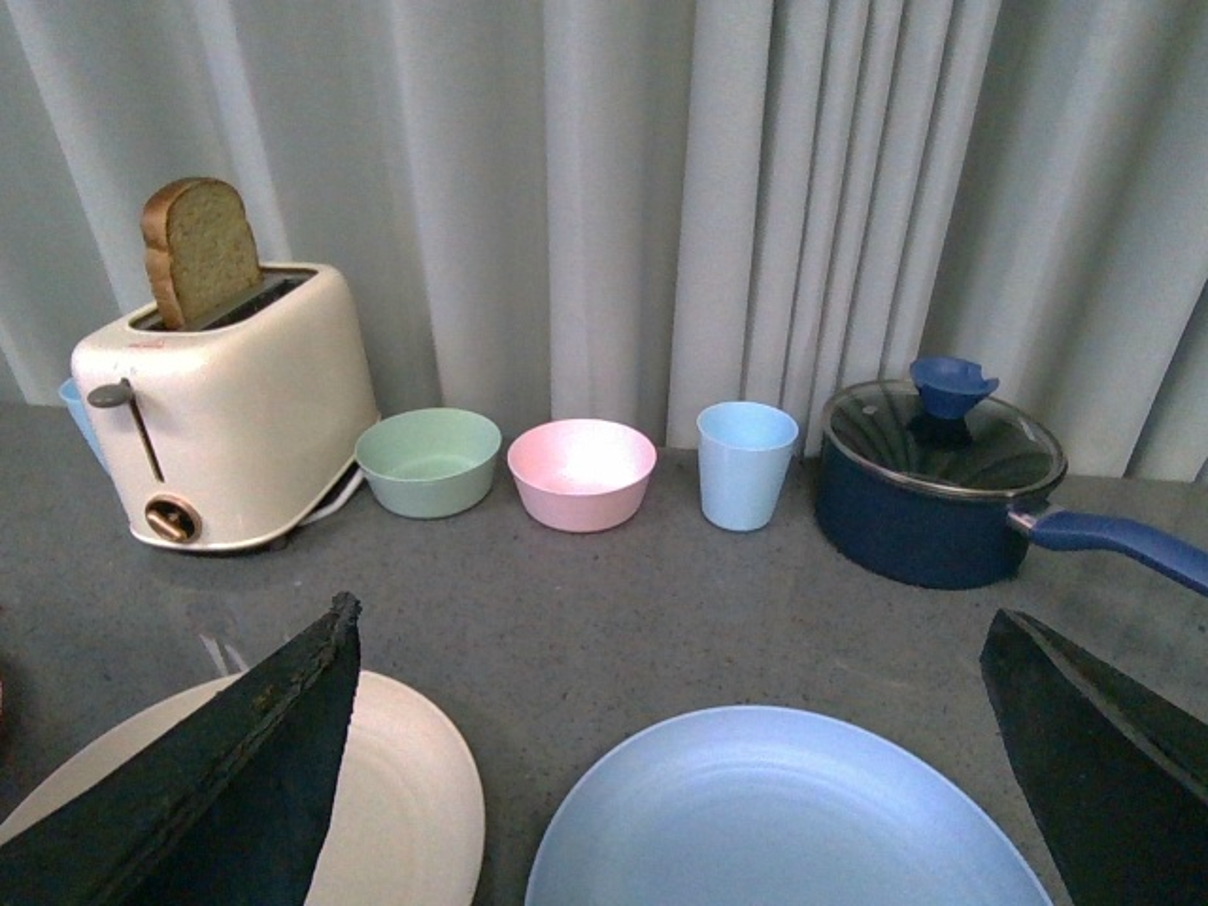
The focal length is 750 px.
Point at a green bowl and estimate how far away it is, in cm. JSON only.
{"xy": [425, 461], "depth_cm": 64.9}
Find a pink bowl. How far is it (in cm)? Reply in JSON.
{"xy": [580, 470], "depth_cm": 63.3}
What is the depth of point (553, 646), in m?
0.472
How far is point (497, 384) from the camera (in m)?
0.690
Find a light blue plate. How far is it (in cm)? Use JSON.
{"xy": [727, 806], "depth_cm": 37.2}
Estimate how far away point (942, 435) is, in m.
0.536
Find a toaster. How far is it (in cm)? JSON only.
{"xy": [229, 419], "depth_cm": 48.7}
